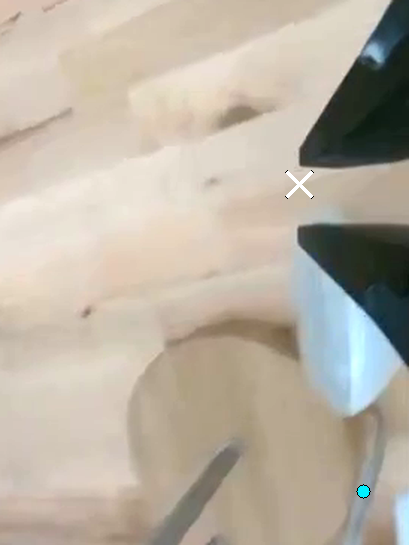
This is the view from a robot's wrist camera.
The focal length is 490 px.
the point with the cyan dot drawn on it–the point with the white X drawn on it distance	17.3 centimetres
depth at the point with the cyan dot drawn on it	26.6 centimetres
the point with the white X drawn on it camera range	26.3 centimetres
